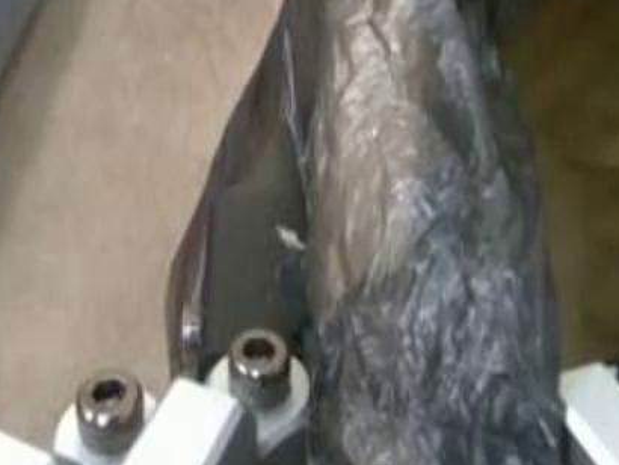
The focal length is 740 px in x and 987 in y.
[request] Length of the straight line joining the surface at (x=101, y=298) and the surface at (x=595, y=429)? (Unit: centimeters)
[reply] ~56.4 cm
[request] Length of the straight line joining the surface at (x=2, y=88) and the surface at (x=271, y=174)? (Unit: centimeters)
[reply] ~68.4 cm
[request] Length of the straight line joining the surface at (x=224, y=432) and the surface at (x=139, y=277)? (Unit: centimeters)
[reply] ~55.3 cm
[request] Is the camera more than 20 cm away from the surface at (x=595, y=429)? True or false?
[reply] False
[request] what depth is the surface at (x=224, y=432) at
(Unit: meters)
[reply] ~0.089 m
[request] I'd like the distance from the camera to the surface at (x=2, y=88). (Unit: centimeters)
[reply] ~73.1 cm
